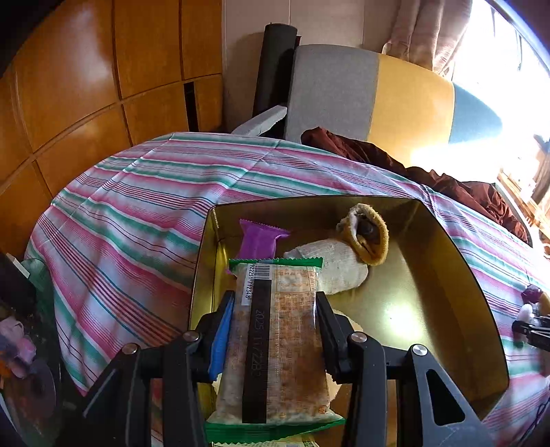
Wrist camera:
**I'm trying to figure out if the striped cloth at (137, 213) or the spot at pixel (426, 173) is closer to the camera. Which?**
the striped cloth at (137, 213)

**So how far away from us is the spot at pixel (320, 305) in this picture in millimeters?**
98 millimeters

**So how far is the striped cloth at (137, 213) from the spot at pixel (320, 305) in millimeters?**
325 millimeters

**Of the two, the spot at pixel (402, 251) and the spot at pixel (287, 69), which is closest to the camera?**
the spot at pixel (402, 251)

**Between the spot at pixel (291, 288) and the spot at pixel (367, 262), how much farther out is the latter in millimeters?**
76 millimeters

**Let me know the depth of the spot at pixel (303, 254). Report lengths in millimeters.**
189 millimeters

